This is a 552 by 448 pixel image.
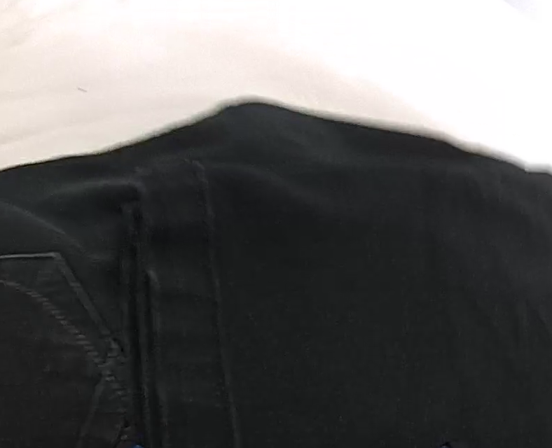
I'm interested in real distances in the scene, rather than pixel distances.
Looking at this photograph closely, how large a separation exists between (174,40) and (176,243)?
0.24m

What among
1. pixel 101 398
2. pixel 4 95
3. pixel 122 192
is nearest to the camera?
pixel 101 398

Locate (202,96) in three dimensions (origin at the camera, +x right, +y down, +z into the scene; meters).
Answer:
(-0.048, -0.087, 0.276)

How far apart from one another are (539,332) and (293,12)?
0.37 metres

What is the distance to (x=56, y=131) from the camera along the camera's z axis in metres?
0.24

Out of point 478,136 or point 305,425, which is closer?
point 305,425

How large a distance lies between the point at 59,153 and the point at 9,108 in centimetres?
8.2

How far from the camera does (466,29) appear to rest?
495 millimetres

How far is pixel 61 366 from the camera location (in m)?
0.13

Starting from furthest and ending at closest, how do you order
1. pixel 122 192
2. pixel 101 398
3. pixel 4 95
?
pixel 4 95, pixel 122 192, pixel 101 398

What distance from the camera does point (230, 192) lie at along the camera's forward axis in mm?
180

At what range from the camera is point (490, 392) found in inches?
5.52

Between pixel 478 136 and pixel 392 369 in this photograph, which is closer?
pixel 392 369

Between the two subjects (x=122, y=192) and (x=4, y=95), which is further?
(x=4, y=95)

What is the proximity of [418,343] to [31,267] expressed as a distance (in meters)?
0.15

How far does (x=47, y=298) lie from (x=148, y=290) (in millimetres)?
40

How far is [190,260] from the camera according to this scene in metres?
0.16

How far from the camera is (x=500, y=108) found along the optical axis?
1.143ft

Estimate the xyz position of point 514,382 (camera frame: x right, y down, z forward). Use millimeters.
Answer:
(97, 59, 144)

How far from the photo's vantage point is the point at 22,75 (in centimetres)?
28.3

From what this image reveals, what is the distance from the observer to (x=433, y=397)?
136 mm

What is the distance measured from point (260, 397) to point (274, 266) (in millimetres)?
52

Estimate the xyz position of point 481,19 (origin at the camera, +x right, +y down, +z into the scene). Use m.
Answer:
(0.304, -0.336, 0.555)
